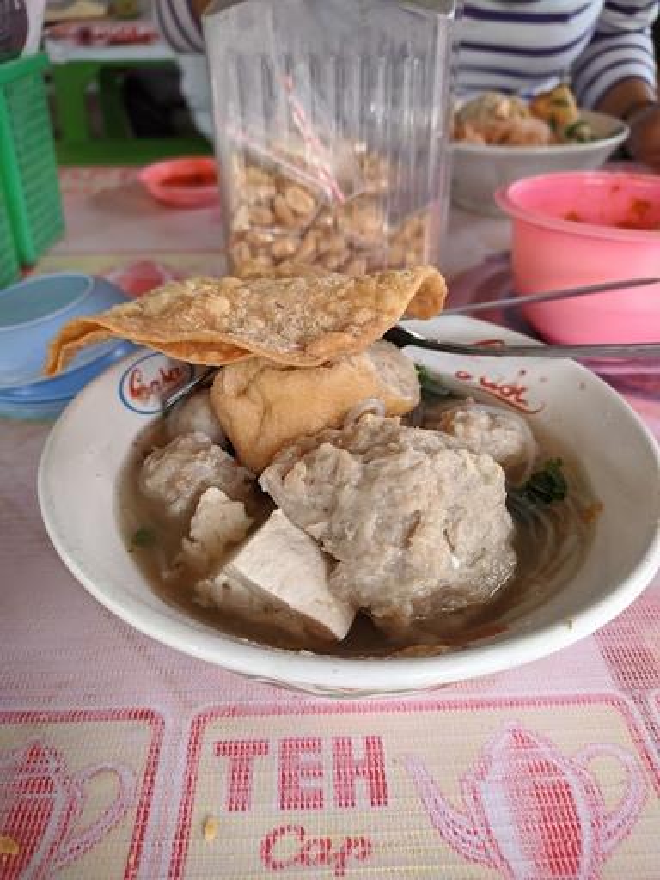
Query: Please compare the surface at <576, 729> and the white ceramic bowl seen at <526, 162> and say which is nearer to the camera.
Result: the surface at <576, 729>
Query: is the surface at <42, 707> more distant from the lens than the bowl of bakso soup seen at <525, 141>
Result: no
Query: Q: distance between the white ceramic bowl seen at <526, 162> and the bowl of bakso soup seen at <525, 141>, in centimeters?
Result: 4.1cm
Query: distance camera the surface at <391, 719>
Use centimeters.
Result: 48.4cm
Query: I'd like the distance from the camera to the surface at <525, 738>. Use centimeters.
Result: 47.8cm
